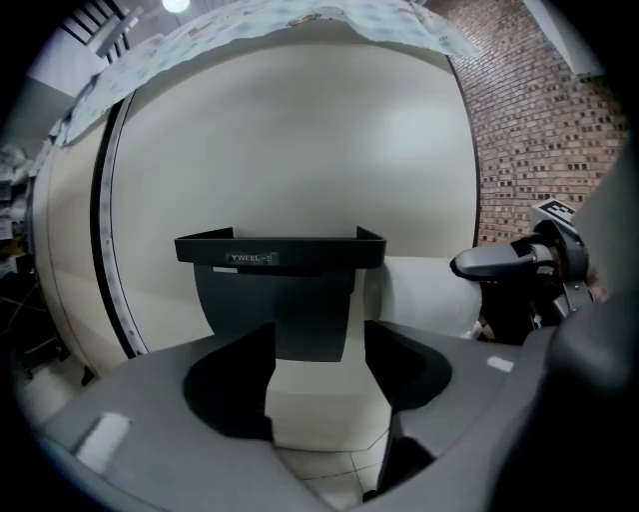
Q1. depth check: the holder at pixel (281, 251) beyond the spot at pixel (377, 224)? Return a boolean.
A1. False

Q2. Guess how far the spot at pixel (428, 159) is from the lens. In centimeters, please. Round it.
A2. 17 cm.

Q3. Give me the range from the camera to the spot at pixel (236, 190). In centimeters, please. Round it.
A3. 19 cm.

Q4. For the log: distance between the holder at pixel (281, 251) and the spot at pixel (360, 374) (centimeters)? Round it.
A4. 30 cm.

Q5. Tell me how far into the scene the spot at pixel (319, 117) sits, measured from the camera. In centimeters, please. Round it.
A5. 17 cm.

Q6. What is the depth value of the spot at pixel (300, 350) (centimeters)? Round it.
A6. 11 cm.

